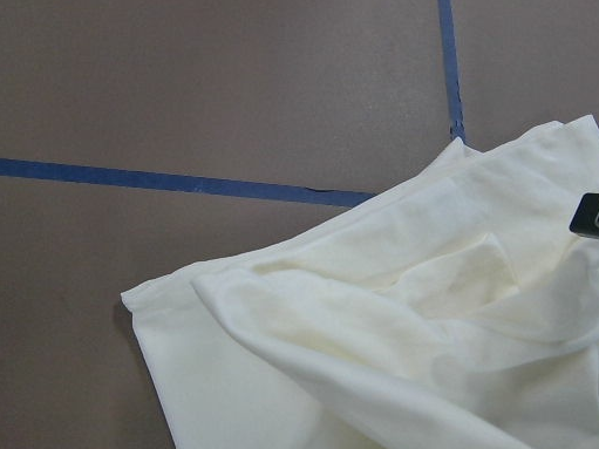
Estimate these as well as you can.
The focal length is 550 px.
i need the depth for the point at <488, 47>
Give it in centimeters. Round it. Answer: ~39 centimeters.
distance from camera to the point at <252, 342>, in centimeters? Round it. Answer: ~27 centimeters.
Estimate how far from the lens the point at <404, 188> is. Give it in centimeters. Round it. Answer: ~33 centimeters.
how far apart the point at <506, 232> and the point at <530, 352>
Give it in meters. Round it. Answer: ~0.07 meters.
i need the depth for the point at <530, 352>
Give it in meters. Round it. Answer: ~0.30 meters.
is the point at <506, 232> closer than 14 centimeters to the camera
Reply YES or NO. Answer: NO.
